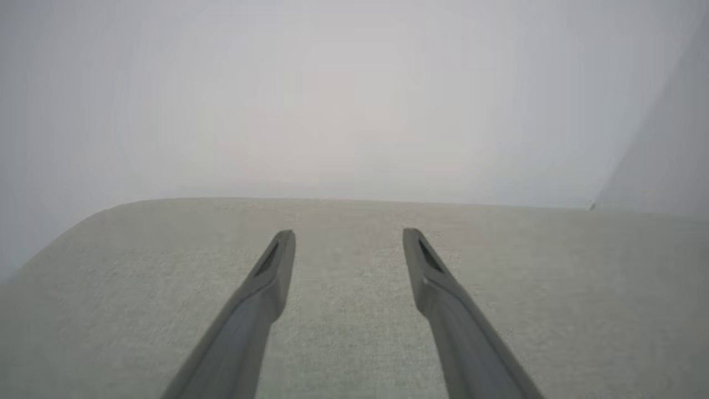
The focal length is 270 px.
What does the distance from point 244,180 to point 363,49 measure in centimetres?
31.9

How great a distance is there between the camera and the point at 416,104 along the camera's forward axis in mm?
493

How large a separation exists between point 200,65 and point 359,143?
11.39 inches

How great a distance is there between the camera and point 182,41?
38.9 centimetres

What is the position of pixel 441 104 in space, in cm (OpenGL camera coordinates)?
(16.4, 16.3, -50.1)

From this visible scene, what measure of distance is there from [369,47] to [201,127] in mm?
311

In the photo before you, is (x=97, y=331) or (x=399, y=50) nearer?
(x=97, y=331)

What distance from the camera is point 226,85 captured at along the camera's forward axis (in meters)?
0.429

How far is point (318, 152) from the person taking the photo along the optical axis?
512 mm

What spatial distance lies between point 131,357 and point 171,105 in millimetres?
393

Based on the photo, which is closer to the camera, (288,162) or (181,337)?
(181,337)

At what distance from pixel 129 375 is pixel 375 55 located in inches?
18.64

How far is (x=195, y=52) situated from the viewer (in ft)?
1.308

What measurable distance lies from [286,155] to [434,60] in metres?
0.312

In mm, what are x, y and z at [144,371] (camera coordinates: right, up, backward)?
(-132, -114, -164)

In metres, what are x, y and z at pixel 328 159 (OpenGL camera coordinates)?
(-0.048, 0.063, -0.522)

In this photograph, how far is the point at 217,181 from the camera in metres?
0.514

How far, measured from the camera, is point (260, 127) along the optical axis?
473mm

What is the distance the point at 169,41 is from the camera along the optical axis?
386 mm

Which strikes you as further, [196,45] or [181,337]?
[196,45]

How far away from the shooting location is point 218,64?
411mm
